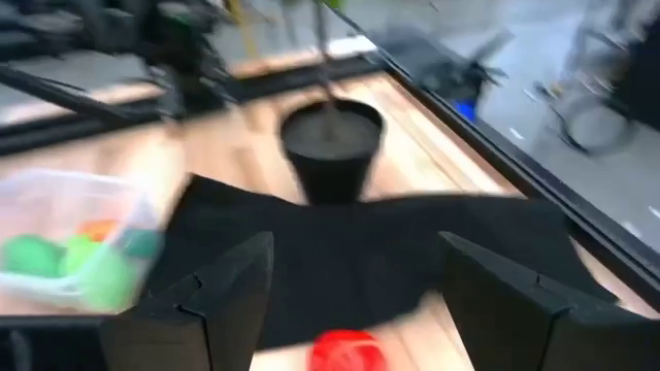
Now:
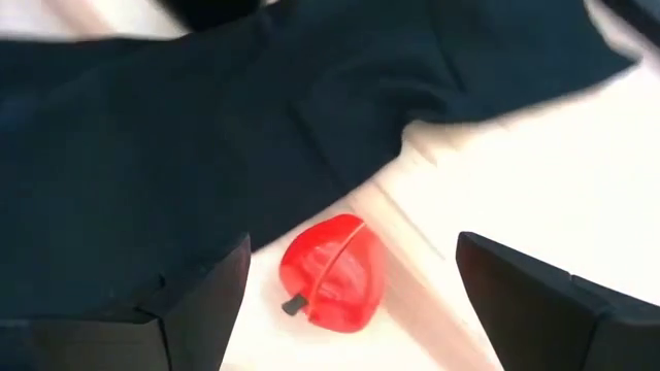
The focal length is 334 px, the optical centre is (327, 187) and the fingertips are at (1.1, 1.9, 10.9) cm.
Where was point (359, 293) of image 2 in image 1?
out of view
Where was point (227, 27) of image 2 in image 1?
[332, 206]
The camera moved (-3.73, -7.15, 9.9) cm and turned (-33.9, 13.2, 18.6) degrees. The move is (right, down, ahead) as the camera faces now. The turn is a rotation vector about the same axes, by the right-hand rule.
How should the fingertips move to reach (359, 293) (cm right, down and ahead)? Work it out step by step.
Match in image 1: out of view, so can't triangulate
Depth ≈ 16.3 cm
Right of the camera = (x - centre x) * depth / focal length = (359 - 327) * 16.3 / 334 = 1.6 cm
Down from the camera = (y - centre y) * depth / focal length = (293 - 187) * 16.3 / 334 = 5.2 cm
Offset = (right, down, depth) - fingertips = (1.6, 5.2, 16.3) - (1.1, 1.9, 10.9) = (0.5, 3.3, 5.4) cm
Is that point where the fingertips would close? no
